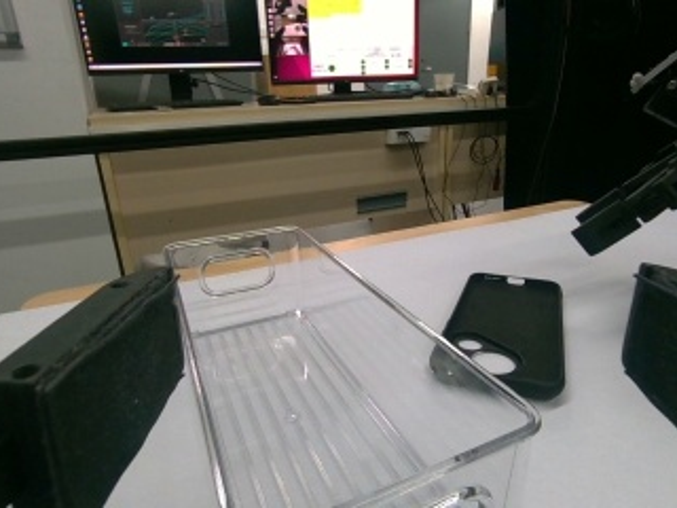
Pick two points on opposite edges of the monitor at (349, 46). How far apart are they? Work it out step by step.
Physical size ≈ 58.6 cm
Edges: (269, 46), (417, 46)
Size in the image = 417 - 269 = 148 px
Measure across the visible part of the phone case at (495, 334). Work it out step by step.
Physical size ≈ 8.0 cm
Edges: (445, 330), (561, 340)
Size in the image = sqrt((561 - 445)^2 + (340 - 330)^2) = 116 px
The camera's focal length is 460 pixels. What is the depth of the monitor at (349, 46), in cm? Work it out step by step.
Depth = focal length * physical size / size in the image = 460 * 58.6 / 148 = 182.1 cm
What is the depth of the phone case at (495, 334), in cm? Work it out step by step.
Depth = focal length * physical size / size in the image = 460 * 8.0 / 116 = 31.7 cm
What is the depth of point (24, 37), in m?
1.116
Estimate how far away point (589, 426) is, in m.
0.247
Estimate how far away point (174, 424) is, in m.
0.260
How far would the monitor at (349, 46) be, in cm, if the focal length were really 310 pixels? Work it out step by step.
Depth = focal length * physical size / size in the image = 310 * 58.6 / 148 = 122.7 cm
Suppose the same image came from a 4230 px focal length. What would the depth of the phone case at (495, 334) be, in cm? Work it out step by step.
Depth = focal length * physical size / size in the image = 4230 * 8.0 / 116 = 291.7 cm
